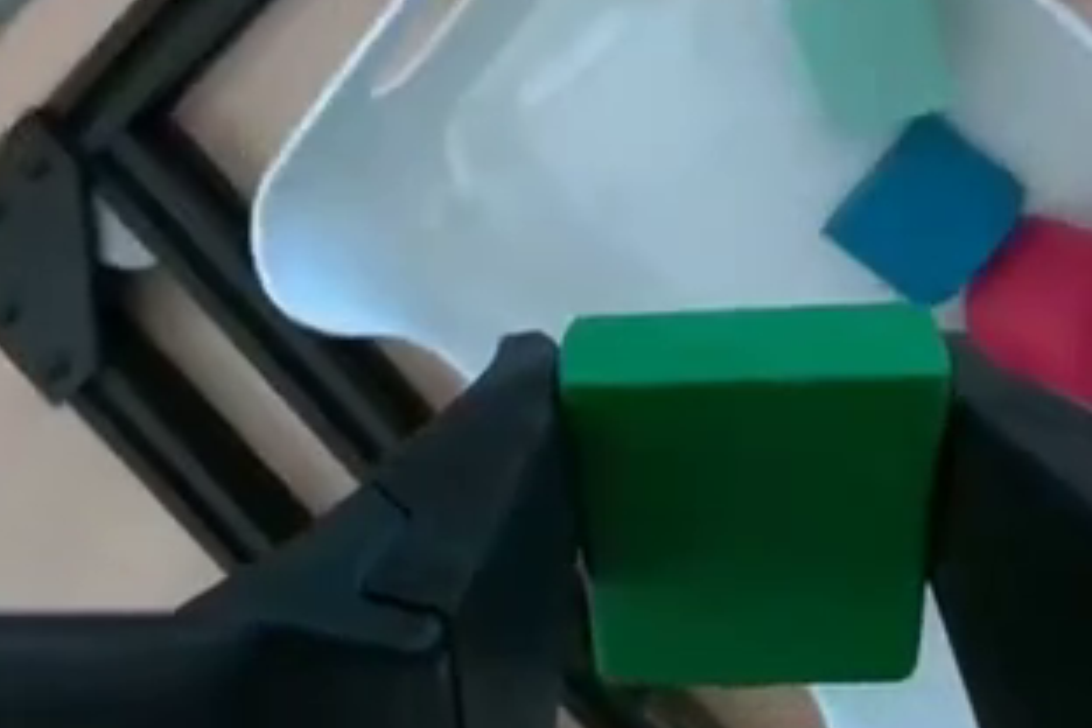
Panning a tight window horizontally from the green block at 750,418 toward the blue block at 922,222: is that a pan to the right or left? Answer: Right
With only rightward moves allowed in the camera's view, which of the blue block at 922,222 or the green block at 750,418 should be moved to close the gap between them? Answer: The green block
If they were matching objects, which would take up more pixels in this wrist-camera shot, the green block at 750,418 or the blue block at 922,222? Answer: The green block
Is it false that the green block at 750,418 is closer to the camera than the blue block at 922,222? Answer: No
